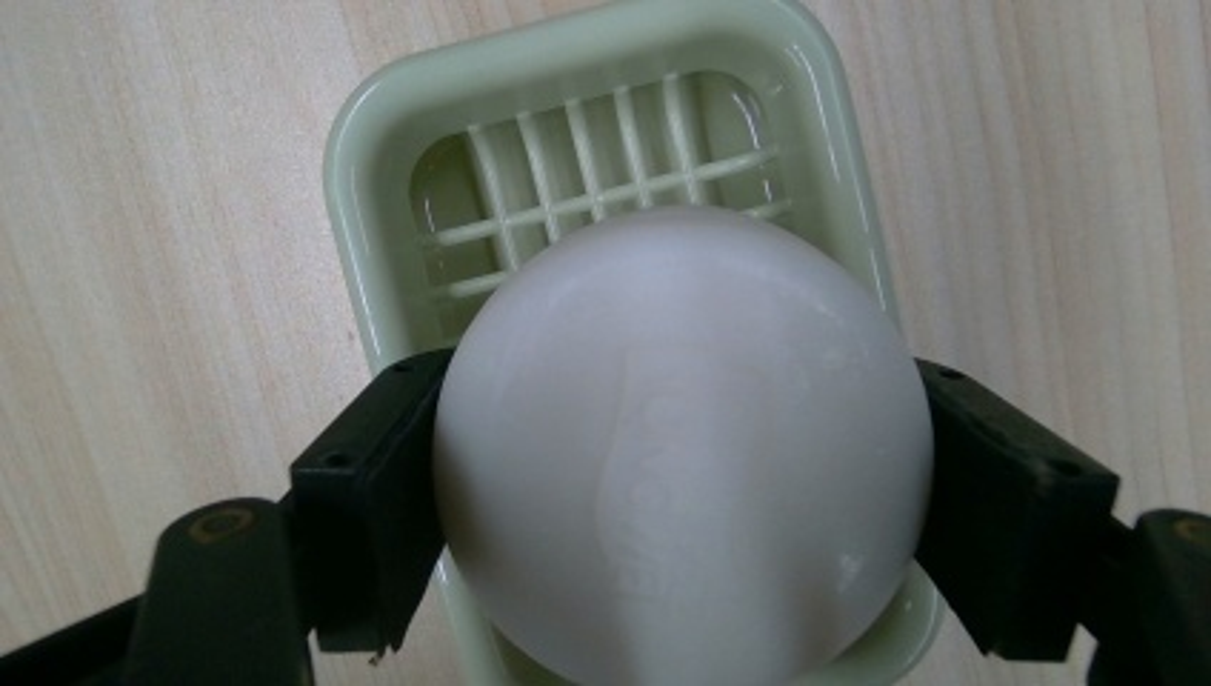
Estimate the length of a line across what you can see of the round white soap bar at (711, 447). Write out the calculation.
Actual size ≈ 6.0 cm
Endpoints: (435, 447), (929, 447)
Size in the image = 929 - 435 = 494 px
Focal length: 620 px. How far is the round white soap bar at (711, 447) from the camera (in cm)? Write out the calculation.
Distance = focal length * actual size / size in the image = 620 * 6.0 / 494 = 7.5 cm
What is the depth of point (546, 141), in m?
0.112
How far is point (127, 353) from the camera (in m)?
0.134
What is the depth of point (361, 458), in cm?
6.7
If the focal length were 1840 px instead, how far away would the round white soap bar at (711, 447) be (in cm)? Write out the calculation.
Distance = focal length * actual size / size in the image = 1840 * 6.0 / 494 = 22.3 cm
